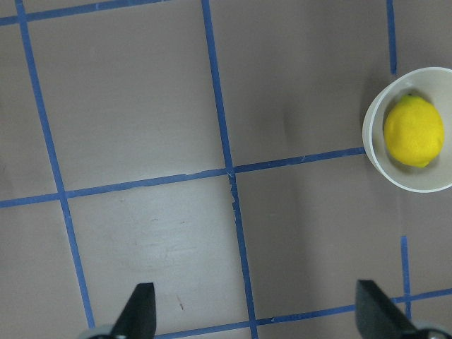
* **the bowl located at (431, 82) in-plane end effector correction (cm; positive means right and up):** (24.4, 13.9)
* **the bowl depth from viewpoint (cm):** 41.6
